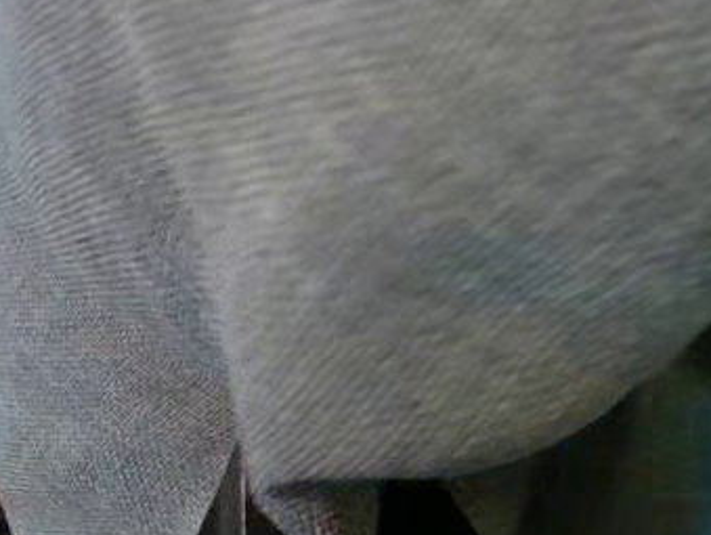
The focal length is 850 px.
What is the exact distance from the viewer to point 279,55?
6.9cm

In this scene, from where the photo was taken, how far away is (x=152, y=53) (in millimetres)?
75

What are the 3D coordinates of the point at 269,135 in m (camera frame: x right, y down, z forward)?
(-0.007, -0.011, 0.069)

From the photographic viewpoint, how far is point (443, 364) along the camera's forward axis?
0.07 m

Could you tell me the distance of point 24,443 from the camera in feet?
0.38

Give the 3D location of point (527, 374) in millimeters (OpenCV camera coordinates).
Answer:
(13, 8, 67)

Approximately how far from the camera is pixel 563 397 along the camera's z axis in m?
0.07

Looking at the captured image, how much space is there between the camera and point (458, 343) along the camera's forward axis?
68mm

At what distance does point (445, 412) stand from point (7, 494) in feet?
0.25

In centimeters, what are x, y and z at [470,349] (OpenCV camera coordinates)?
(0.9, 0.6, 6.7)

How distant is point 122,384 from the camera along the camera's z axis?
0.12m

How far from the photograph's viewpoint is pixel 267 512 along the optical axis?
0.288 feet

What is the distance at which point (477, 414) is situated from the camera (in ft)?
0.22
